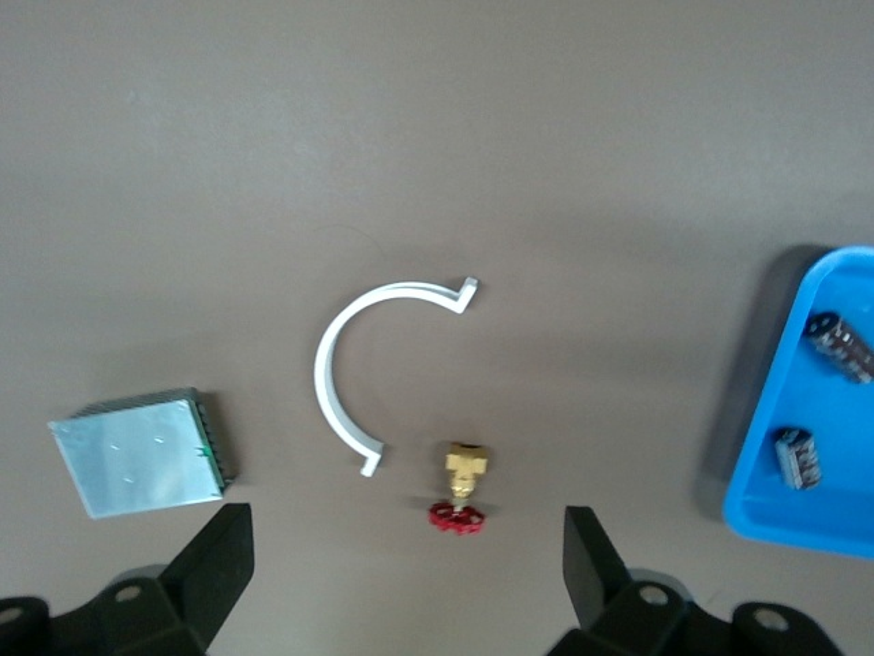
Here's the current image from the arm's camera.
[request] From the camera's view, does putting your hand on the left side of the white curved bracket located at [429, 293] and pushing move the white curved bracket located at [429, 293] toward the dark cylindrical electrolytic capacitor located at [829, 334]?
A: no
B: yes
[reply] B: yes
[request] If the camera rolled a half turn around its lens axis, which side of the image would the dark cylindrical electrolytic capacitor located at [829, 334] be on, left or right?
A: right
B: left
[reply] B: left
